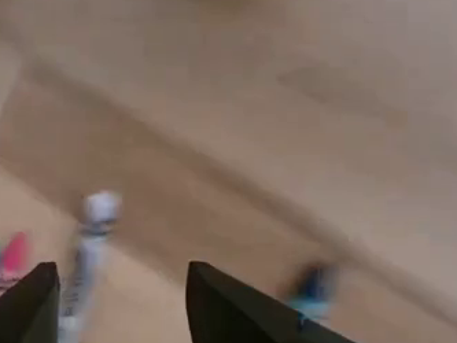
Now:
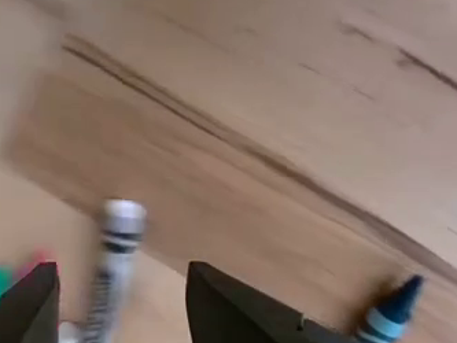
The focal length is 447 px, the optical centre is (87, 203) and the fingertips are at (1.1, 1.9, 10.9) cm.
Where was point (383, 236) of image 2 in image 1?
[306, 227]
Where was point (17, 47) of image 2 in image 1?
out of view
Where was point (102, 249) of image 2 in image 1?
[79, 235]
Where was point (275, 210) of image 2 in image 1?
[217, 204]
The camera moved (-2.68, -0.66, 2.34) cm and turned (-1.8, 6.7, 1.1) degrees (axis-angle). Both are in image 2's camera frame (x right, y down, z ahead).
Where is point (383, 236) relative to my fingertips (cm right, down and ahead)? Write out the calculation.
Match in image 1: (306, 227)
Lens distortion: small
Without the rotation = (306, 227) rotated by (1.8, -6.7, -1.1) degrees = (245, 209)
Parallax in x = 245 - 383 = -138 px
Pixels from centre = 245 - 87 = 158 px
Depth = (focal length · move right - pixels from centre · move ahead) / parallax = (447 · (-2.68) - 158 · 2.34) / (-138) = (-1197.96 - 369.72) / (-138) = -1567.68 / (-138) = 11.4 cm
Right of the camera = (x - centre x) · depth / focal length = (383 - 87) · 11.4 / 447 = 7.5 cm
Down from the camera = (y - centre y) · depth / focal length = (236 - 203) · 11.4 / 447 = 0.8 cm
Offset = (right, down, depth) - fingertips = (7.5, 0.8, 11.4) - (1.1, 1.9, 10.9) = (6.4, -1.1, 0.5) cm
Between the fingers? no
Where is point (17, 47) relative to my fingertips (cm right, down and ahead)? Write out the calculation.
Match in image 1: out of view, so can't triangulate
Estimated depth ≈ 10.6 cm
Right of the camera = (x - centre x) · depth / focal length = (17 - 87) · 10.6 / 447 = -1.7 cm
Down from the camera = (y - centre y) · depth / focal length = (47 - 203) · 10.6 / 447 = -3.7 cm
Offset = (right, down, depth) - fingertips = (-1.7, -3.7, 10.6) - (1.1, 1.9, 10.9) = (-2.8, -5.6, -0.3) cm
Between the fingers? no
